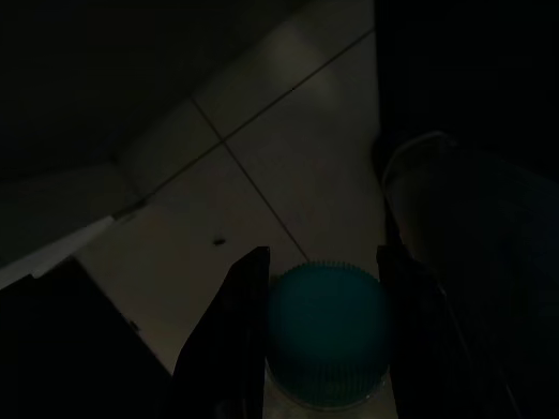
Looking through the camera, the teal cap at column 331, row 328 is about 0.08 m away.
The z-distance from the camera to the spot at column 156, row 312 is 0.67 m.
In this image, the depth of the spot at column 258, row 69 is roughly 0.57 m.
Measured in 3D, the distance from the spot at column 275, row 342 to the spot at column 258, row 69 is 0.53 m.
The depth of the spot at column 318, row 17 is 0.55 m.
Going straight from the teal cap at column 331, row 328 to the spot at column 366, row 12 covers 0.55 m.
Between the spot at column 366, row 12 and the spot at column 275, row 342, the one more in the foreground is the spot at column 275, row 342.
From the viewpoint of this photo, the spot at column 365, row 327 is 0.08 m away.
